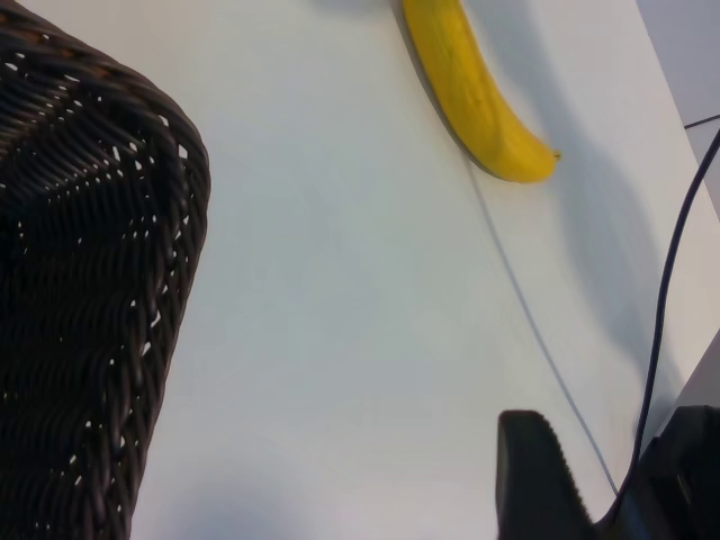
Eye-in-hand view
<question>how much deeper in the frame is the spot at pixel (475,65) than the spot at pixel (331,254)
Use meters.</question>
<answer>About 0.062 m</answer>
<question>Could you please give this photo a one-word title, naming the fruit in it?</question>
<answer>Banana</answer>
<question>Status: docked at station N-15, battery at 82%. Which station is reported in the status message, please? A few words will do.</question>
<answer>Station N-15</answer>
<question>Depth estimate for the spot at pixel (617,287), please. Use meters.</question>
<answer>About 0.595 m</answer>
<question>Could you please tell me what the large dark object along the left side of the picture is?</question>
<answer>A dark woven basket</answer>
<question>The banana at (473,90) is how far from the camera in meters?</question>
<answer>About 0.424 m</answer>
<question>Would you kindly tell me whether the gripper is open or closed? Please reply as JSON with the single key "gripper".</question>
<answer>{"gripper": "open"}</answer>
